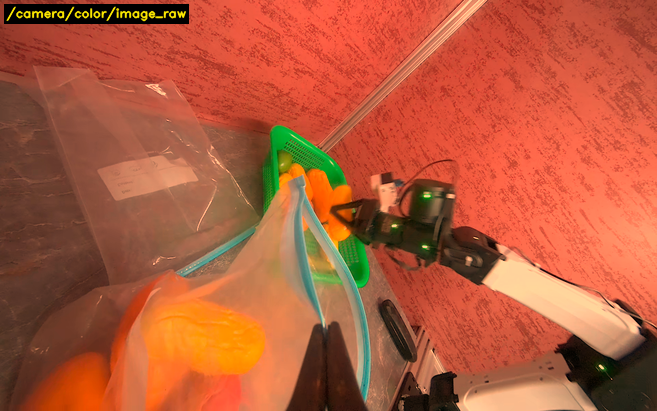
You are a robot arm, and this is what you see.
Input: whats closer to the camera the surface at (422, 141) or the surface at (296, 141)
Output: The surface at (296, 141)
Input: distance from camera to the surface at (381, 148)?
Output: About 847 mm
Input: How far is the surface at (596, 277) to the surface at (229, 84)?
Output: About 975 mm
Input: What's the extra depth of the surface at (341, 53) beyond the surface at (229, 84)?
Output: About 80 mm
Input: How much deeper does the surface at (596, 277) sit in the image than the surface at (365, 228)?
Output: About 149 mm
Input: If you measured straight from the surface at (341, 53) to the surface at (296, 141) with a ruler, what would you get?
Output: About 237 mm
